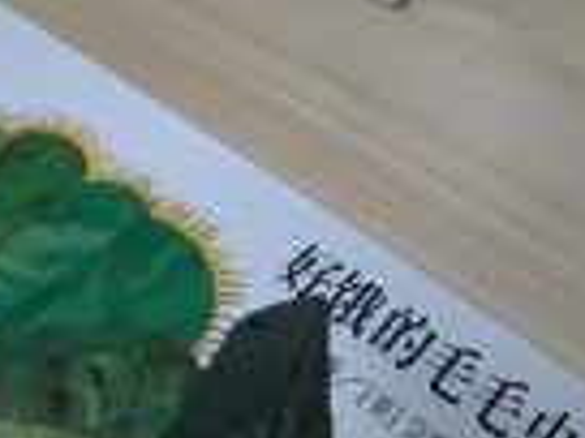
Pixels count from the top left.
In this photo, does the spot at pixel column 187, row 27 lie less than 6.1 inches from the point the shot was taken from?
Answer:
No
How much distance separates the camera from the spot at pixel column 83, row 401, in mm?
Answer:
141 millimeters
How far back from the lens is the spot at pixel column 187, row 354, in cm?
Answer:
13.9 centimeters
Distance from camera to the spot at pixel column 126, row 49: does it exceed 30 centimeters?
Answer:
No
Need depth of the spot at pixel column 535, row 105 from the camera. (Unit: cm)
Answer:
16.0 centimeters
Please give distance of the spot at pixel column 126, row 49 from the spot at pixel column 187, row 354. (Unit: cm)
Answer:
8.5 centimeters
